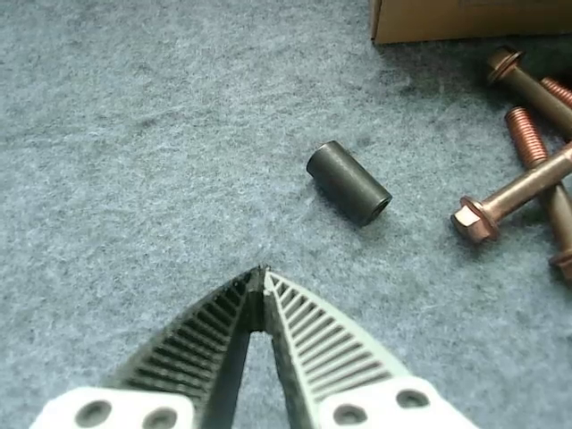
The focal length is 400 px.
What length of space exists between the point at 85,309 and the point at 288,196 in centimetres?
9.7

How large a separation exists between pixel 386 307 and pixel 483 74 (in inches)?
4.58

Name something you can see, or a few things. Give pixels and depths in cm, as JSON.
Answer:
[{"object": "carpet", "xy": [134, 134], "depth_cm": 19.5}]

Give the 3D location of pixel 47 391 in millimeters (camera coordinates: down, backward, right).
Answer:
(70, -160, -94)

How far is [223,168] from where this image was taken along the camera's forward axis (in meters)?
0.184

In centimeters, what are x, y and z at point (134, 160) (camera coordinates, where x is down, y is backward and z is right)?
(-2.5, -19.0, -7.1)

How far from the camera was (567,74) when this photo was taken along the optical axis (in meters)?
0.181

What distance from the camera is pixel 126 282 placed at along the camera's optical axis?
0.171 metres

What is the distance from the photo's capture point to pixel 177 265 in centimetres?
17.1

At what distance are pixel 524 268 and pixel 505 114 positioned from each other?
0.225ft

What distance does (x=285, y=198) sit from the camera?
176 mm

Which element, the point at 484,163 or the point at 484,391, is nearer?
the point at 484,391

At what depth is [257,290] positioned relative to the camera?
0.390ft

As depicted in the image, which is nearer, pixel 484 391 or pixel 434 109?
pixel 484 391

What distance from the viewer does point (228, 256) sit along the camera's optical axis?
0.170 m

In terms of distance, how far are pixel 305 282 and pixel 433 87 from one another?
107mm

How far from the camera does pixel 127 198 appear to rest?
18.4 centimetres

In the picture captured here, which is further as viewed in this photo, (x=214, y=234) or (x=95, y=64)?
(x=95, y=64)
